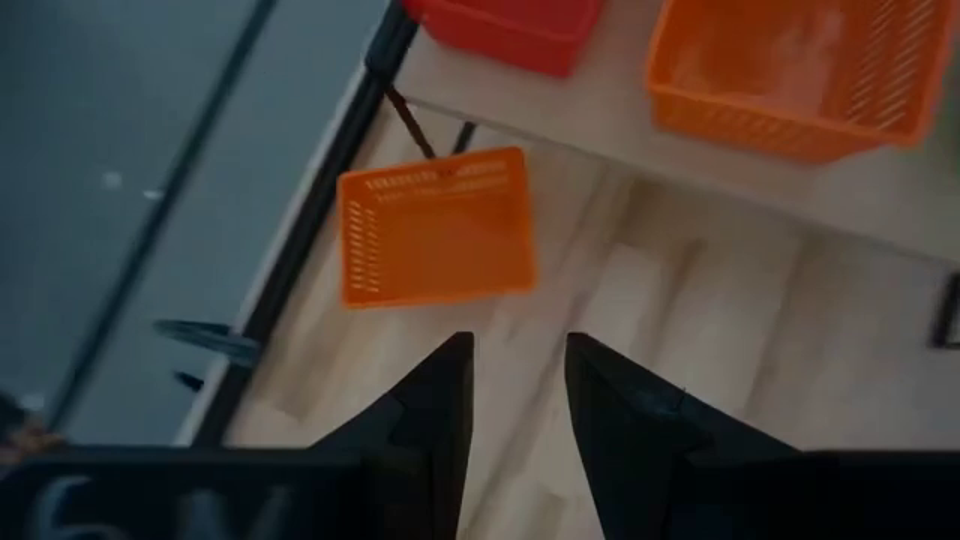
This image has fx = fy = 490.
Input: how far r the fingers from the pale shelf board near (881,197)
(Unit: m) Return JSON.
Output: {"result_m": 0.237}
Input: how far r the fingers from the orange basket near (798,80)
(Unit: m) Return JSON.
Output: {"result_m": 0.247}
